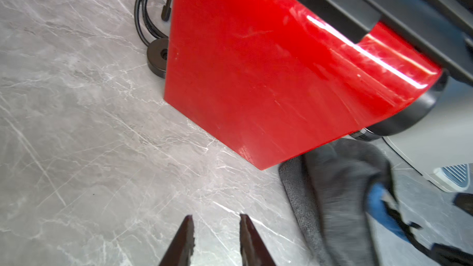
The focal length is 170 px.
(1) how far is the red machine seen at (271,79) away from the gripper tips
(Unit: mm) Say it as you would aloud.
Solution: One hundred seven millimetres.
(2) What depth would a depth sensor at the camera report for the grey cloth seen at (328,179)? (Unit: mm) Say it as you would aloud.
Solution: Two hundred forty-eight millimetres.
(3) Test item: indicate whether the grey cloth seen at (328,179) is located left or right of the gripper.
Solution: Right.
